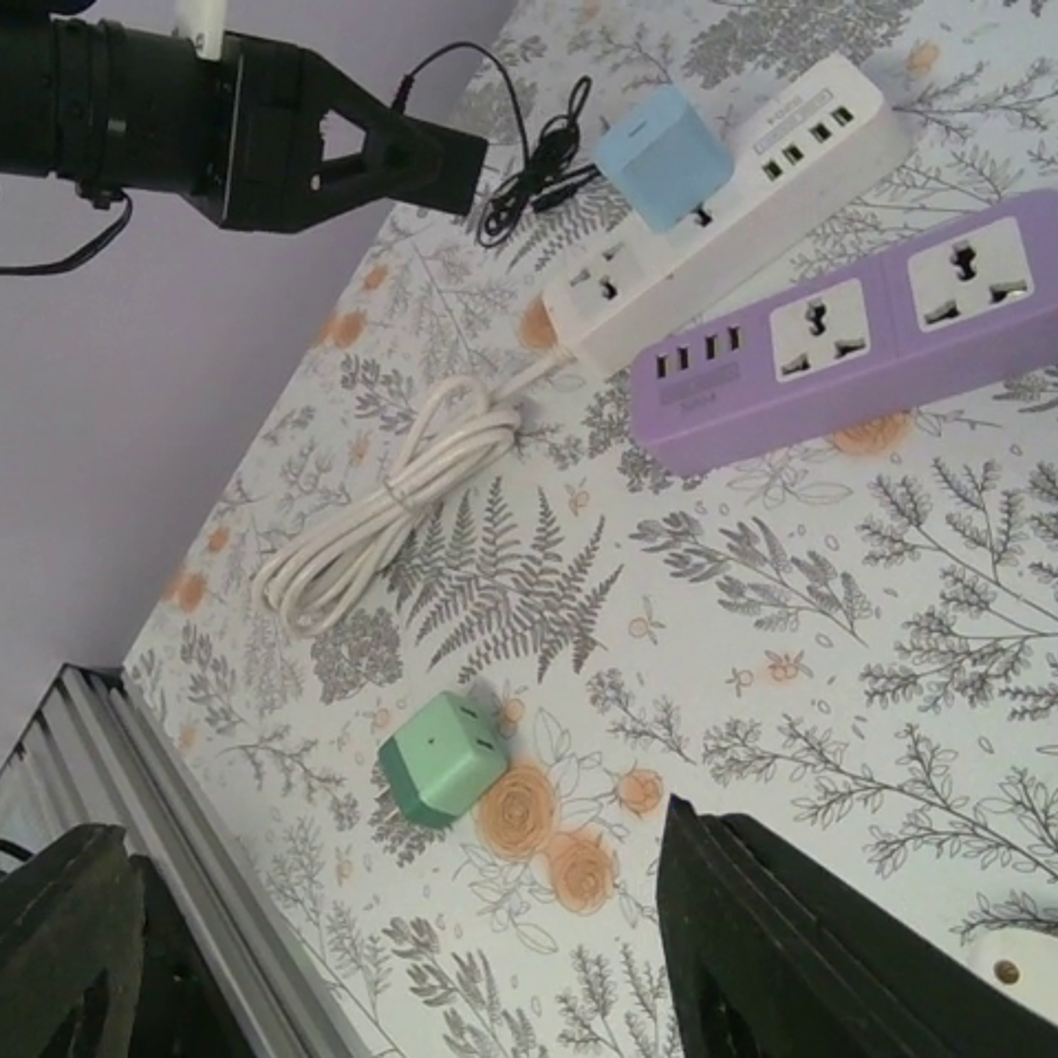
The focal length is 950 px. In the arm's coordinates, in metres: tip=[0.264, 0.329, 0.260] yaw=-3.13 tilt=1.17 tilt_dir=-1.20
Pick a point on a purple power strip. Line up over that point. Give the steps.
Purple power strip: pixel (968, 307)
Going straight down, the gripper lands: below the picture
Offset right in the picture ≈ 0.059 m
Offset up in the picture ≈ 0.211 m
Picture right, in the arm's axes = (cos(yaw), sin(yaw)) = (cos(-3.13), sin(-3.13)) = (-1.000, -0.012)
Picture up, in the arm's axes = (-sin(yaw), cos(yaw)) = (0.012, -1.000)
Move = offset right × picture right + offset up × picture up = 0.059 × (-1.000, -0.012) + 0.211 × (0.012, -1.000) = (-0.056, -0.212) m
Goal = tip + move = (0.264, 0.329) + (-0.056, -0.212) = (0.208, 0.117) m
Distance to move = √((-0.056)² + (-0.212)²) = 0.219 m
Lined up before moving (within 0.02 m)? 0.219 ≥ 0.02, so no
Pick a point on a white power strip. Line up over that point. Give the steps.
White power strip: pixel (818, 144)
Going straight down, the gripper lands: below the picture
Offset right in the picture ≈ 0.038 m
Offset up in the picture ≈ 0.318 m
Picture right, in the arm's axes = (cos(yaw), sin(yaw)) = (cos(-3.13), sin(-3.13)) = (-1.000, -0.012)
Picture up, in the arm's axes = (-sin(yaw), cos(yaw)) = (0.012, -1.000)
Move = offset right × picture right + offset up × picture up = 0.038 × (-1.000, -0.012) + 0.318 × (0.012, -1.000) = (-0.034, -0.318) m
Goal = tip + move = (0.264, 0.329) + (-0.034, -0.318) = (0.230, 0.011) m
Distance to move = √((-0.034)² + (-0.318)²) = 0.320 m
Lined up before moving (within 0.02 m)? 0.320 ≥ 0.02, so no
